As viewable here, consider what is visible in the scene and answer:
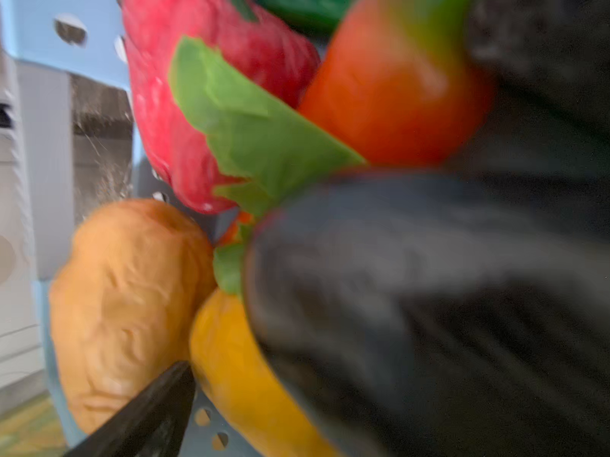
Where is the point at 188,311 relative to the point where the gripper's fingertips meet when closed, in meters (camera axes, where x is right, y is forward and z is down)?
(-0.051, 0.013, -0.018)

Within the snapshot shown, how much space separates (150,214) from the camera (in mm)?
104

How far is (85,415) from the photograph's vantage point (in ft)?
0.312

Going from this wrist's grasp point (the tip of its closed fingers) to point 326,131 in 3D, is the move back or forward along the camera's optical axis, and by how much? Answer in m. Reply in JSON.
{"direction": "back", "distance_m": 0.030}

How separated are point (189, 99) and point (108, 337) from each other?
0.271ft

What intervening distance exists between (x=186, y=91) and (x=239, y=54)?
1.7cm

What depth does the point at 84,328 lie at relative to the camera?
0.094 meters

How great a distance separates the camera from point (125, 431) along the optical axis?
0.214ft

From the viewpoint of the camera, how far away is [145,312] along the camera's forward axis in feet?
0.320

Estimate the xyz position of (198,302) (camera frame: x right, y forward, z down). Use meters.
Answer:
(-0.045, 0.111, 0.030)

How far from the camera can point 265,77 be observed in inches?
2.92

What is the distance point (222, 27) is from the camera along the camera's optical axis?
0.232 ft

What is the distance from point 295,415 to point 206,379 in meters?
0.036

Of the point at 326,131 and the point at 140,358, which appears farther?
the point at 140,358

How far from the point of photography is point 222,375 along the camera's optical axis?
8.4 centimetres

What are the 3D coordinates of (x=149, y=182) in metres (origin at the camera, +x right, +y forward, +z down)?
(-0.072, 0.123, -0.020)

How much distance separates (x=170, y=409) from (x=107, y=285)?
0.150 ft

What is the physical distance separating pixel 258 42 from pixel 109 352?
108 mm

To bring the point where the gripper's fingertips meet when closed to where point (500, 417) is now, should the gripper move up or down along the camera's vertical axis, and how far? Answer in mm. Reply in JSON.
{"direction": "up", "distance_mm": 22}

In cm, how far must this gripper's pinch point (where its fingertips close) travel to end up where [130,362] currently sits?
6.6

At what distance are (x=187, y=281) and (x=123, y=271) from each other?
22mm

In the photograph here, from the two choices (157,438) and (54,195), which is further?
(54,195)

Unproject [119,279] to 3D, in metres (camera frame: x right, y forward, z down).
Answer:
(-0.066, 0.095, 0.017)

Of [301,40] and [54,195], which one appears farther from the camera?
[54,195]

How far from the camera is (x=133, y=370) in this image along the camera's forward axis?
96 mm
